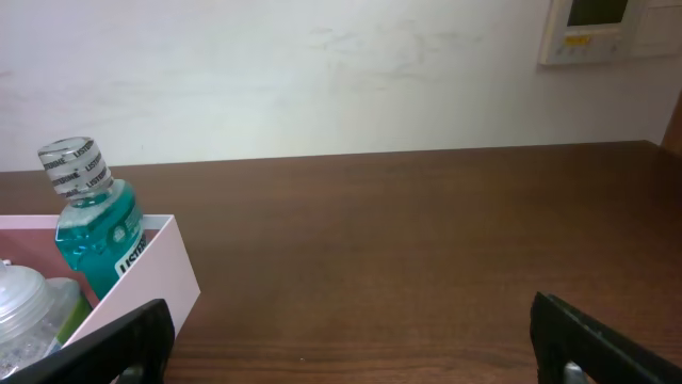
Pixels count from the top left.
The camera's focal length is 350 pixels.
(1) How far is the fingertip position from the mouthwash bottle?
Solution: 20 centimetres
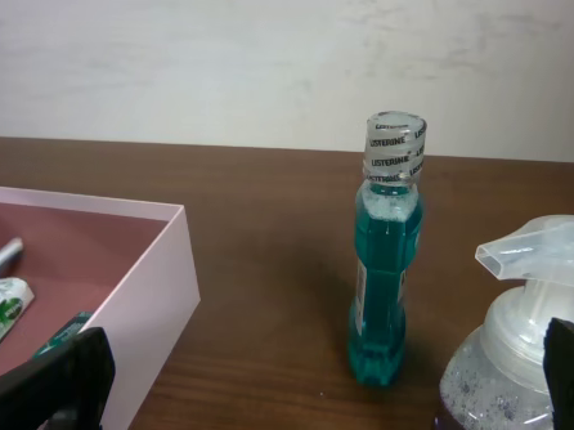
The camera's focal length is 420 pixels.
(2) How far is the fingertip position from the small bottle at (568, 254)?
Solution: 10 centimetres
